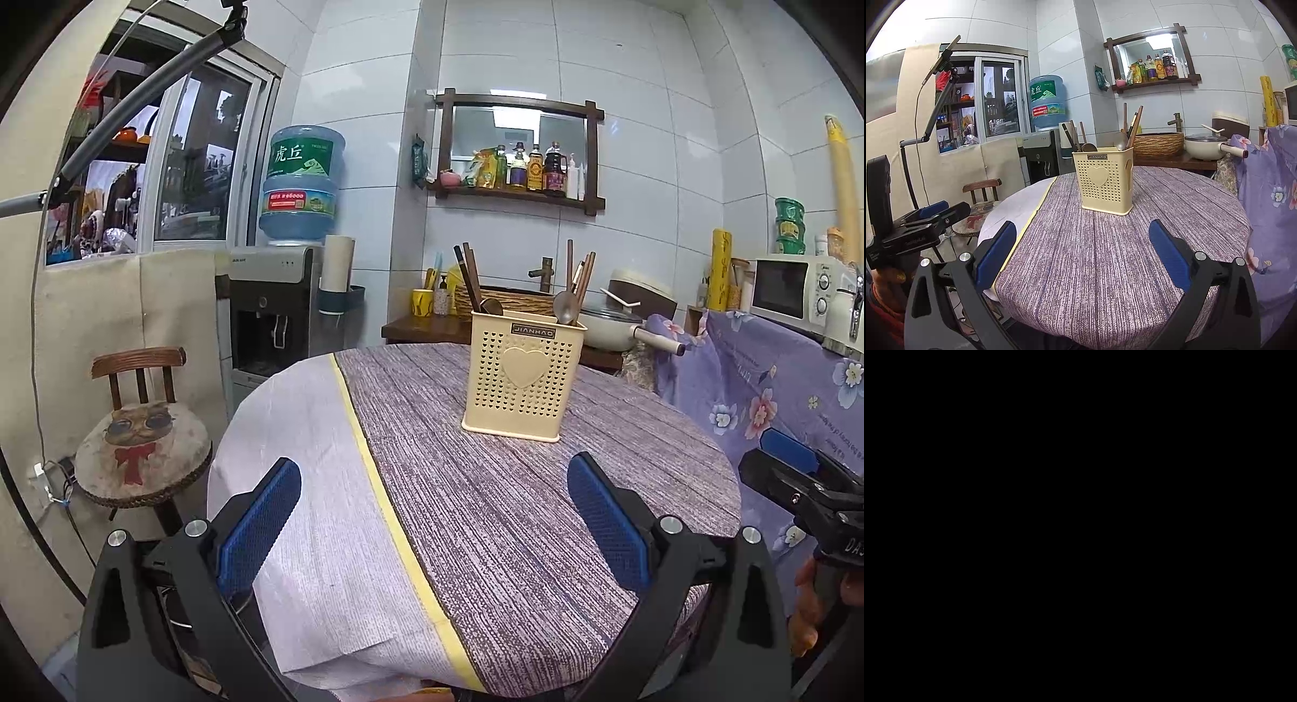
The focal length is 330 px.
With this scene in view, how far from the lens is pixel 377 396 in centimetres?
50.4

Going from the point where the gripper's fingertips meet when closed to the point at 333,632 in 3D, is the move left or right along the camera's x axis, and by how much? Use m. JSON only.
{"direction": "left", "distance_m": 0.061}

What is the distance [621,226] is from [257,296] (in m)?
1.449

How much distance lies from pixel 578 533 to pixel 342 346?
3.487 feet

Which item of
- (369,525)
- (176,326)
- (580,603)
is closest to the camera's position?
(580,603)

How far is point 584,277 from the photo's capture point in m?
0.417

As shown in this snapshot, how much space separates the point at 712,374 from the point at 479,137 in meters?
1.358

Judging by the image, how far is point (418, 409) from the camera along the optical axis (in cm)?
47.4

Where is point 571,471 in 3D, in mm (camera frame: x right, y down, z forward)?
(48, 38, 105)

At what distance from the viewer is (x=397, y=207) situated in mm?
1041

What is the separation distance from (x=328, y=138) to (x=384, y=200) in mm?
293

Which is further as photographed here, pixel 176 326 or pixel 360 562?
pixel 176 326

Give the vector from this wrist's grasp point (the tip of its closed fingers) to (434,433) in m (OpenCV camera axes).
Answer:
(0.003, 0.055, 0.277)

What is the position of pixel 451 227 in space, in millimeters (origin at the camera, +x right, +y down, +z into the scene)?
(82, -594, 1367)

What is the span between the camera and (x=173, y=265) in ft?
2.282

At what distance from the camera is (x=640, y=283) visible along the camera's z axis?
1.046m

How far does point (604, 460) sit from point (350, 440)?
31.2cm

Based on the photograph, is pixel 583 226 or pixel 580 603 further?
pixel 583 226

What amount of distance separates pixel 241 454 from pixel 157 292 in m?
0.704

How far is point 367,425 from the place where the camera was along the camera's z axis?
409 millimetres

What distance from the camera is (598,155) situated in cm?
112.8

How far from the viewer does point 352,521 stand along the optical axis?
0.246 m

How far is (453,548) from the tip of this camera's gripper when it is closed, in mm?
148

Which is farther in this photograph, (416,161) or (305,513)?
(416,161)

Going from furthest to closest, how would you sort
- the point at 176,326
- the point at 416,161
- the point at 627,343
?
the point at 416,161, the point at 627,343, the point at 176,326

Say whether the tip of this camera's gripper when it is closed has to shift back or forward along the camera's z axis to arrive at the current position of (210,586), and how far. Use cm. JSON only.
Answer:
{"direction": "back", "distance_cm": 8.6}

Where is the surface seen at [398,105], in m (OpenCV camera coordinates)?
(-0.121, -0.903, 0.905)
